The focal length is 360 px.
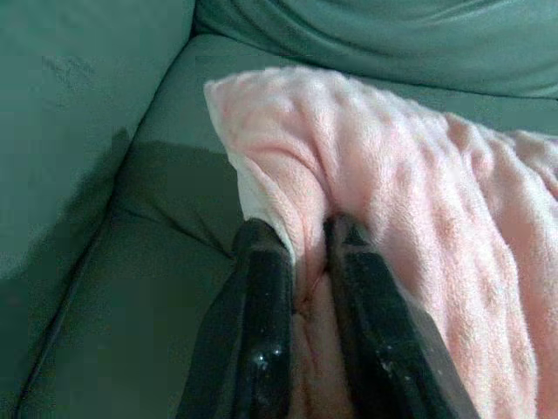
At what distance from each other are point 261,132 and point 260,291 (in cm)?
6.2

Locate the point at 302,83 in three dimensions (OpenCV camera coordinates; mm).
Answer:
(7, -48, 133)

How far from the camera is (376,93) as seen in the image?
141mm

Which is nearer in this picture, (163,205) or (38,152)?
(38,152)

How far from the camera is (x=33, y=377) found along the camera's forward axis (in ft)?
0.665

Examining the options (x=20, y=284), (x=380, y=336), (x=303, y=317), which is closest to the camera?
(x=380, y=336)

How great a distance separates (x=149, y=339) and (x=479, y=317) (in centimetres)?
20.3

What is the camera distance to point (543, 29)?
0.387 metres

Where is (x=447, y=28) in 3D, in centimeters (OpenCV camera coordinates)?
(17.6, -19.4, 37.3)

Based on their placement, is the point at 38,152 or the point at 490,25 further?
the point at 490,25

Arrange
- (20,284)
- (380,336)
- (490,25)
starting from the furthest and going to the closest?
(490,25) > (20,284) > (380,336)

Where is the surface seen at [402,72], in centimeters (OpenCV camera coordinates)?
(13.8, -16.0, 40.5)

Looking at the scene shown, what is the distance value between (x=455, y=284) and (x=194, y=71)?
1.124 ft

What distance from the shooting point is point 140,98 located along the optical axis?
0.296m

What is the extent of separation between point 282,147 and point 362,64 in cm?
34.4

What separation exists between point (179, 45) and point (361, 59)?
0.660 ft

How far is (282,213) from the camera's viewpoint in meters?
0.087

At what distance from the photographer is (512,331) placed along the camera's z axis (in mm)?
87

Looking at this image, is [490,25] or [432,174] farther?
[490,25]

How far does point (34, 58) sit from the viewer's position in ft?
0.673

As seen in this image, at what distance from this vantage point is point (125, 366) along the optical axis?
21.8cm

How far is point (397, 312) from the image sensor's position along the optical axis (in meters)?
0.063

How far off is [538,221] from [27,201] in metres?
0.240
